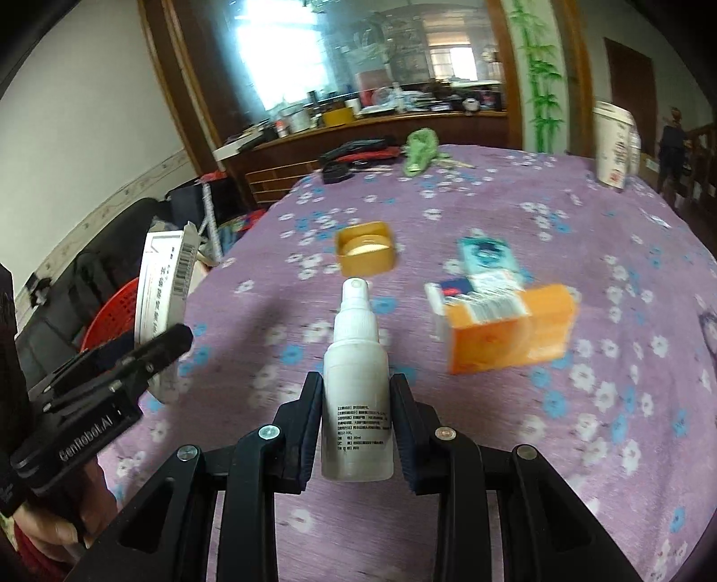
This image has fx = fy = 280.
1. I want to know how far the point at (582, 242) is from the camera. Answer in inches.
Estimated at 9.9 inches.
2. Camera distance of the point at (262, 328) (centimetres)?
27.5 centimetres, roughly.
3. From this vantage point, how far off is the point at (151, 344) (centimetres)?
That's 12.2 centimetres.
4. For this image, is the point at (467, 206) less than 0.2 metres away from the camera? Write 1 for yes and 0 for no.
0
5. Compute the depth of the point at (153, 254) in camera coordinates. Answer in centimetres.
It's about 14.5 centimetres away.
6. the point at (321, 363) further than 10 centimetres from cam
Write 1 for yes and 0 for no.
1
